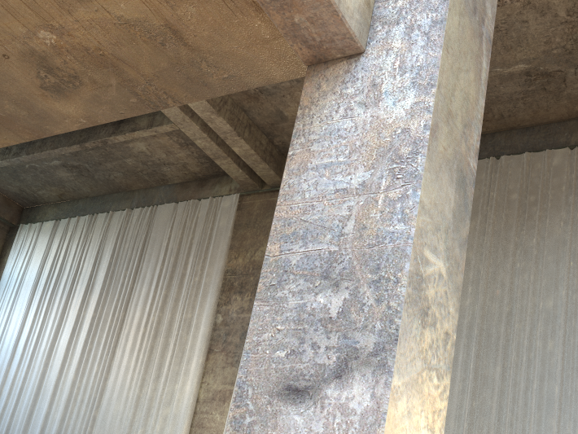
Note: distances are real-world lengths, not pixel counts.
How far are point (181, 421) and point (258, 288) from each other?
11.5 metres

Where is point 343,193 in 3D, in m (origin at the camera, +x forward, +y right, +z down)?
(3.20, 0.24, -0.10)

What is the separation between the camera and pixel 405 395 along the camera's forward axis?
271 cm

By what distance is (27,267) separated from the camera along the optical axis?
63.2 feet

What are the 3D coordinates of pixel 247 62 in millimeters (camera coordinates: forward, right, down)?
(4664, -259, -947)

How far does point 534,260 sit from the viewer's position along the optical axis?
1174cm

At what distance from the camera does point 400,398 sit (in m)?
2.67

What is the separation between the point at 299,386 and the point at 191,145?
13820mm

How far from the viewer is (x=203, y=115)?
14.2 meters

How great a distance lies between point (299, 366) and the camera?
113 inches

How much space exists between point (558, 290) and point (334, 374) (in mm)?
9523

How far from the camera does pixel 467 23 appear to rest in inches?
145

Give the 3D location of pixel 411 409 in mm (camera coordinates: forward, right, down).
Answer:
(2751, 486, 760)

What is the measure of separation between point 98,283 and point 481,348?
977 cm

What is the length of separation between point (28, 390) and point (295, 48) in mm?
15399

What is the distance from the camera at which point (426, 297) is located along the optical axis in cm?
297

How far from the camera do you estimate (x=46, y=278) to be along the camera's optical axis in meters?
18.5

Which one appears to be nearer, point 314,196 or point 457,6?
point 314,196

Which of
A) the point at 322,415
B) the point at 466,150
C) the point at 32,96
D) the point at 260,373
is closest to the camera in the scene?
the point at 322,415

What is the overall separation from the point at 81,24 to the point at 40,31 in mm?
325

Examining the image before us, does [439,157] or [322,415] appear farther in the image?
[439,157]

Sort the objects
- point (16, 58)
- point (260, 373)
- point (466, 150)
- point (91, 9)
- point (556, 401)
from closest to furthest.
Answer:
point (260, 373) → point (466, 150) → point (91, 9) → point (16, 58) → point (556, 401)
